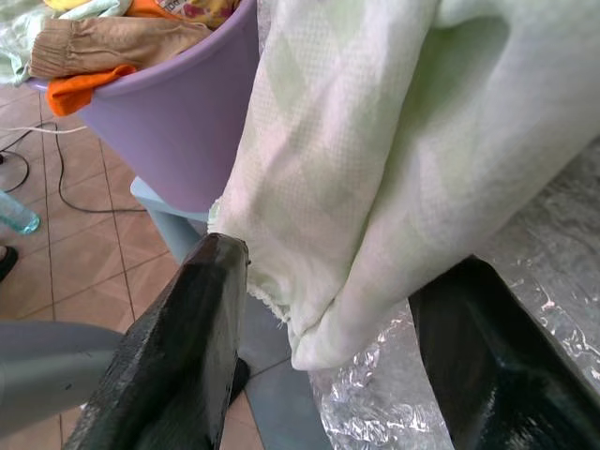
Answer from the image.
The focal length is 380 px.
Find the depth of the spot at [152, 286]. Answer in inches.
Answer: 37.0 in
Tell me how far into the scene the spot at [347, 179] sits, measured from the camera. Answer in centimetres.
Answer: 7.2 cm
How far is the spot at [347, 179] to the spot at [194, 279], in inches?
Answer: 1.3 in
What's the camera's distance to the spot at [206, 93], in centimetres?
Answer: 44.2 cm
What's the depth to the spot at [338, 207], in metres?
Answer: 0.079 m
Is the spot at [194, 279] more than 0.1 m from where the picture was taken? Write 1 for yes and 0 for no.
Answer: 0
